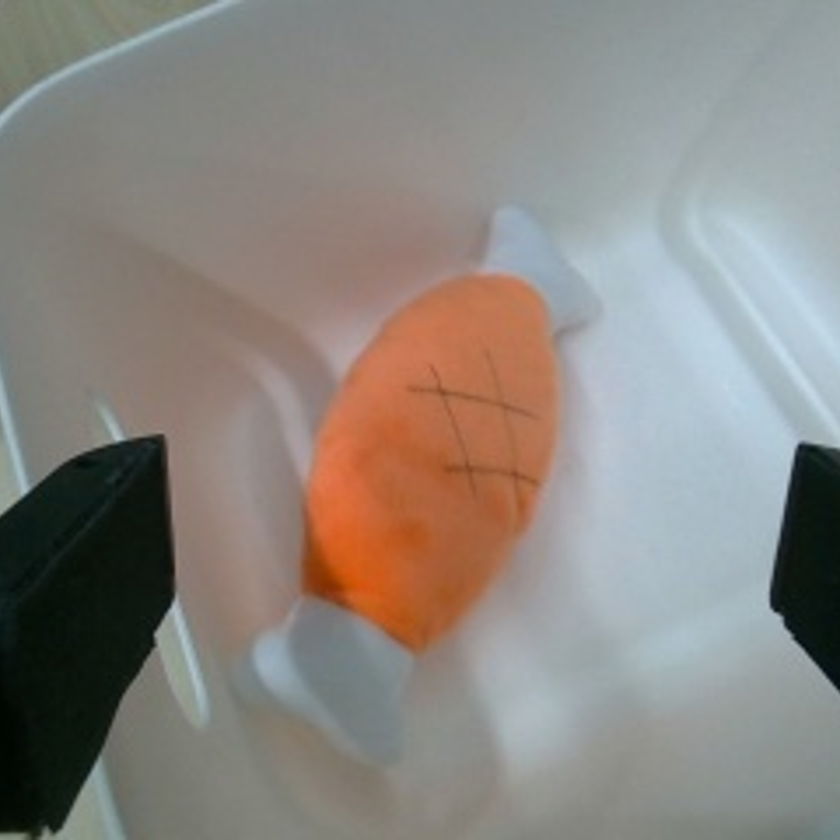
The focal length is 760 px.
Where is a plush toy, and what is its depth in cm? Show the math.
Pixel: (432, 456)
Edges: (324, 427), (522, 526)
Span in pixels = √((522 - 324)² + (526 - 427)²) = 221 px
Real span ≈ 6.6 cm
Depth = focal length × real span / span in pixels = 760 × 6.6 / 221 = 22.7 cm
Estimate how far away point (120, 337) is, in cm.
21.0
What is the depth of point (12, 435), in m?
0.131
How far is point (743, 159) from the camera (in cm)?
28.2
